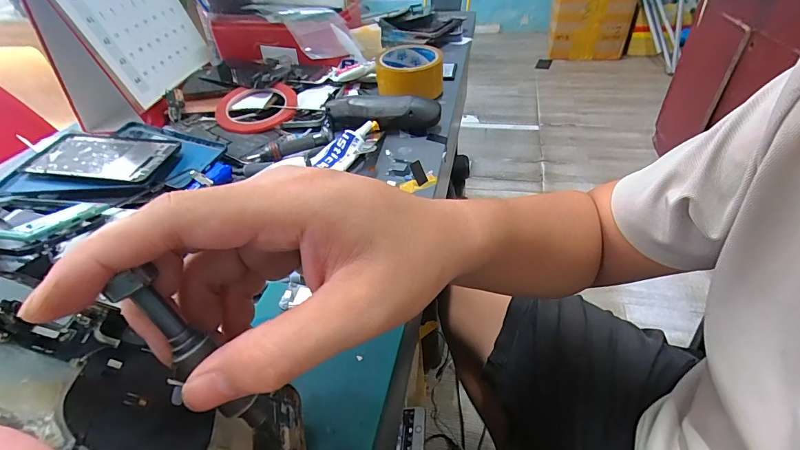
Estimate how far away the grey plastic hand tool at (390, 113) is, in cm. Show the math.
Edge pixels: (325, 112), (441, 114)
Real size across the line of sight ≈ 14.4 cm
Size in pixels = √((441 - 325)² + (114 - 112)²) = 116 px
Focal length ≈ 380 px
Distance = focal length · real size / size in pixels = 380 · 14.4 / 116 = 47.2 cm
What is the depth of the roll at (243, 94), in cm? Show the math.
Edge pixels: (214, 114), (297, 104)
Real size across the line of sight ≈ 11.4 cm
Size in pixels = √((297 - 214)² + (114 - 104)²) = 84 px
Distance = focal length · real size / size in pixels = 380 · 11.4 / 84 = 51.6 cm
